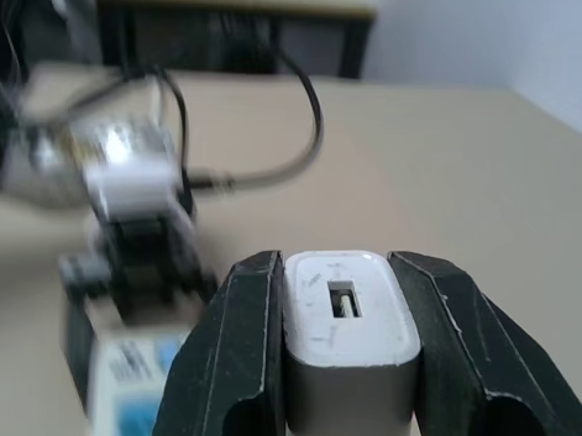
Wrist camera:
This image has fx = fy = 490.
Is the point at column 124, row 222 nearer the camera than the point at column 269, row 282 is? No
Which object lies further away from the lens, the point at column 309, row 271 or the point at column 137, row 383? The point at column 137, row 383
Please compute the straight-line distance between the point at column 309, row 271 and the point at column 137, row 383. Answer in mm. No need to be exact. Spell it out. Two hundred five millimetres
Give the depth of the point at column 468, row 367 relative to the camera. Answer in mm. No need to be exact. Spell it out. Sixty-two millimetres
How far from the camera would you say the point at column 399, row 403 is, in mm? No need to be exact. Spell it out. Seventy-six millimetres
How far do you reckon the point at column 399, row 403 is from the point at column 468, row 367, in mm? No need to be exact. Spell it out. Eighteen millimetres
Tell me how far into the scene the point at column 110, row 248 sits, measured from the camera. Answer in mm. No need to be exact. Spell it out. Two hundred eighty-seven millimetres
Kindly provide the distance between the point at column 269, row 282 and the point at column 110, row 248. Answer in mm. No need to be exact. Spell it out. Two hundred thirty-three millimetres
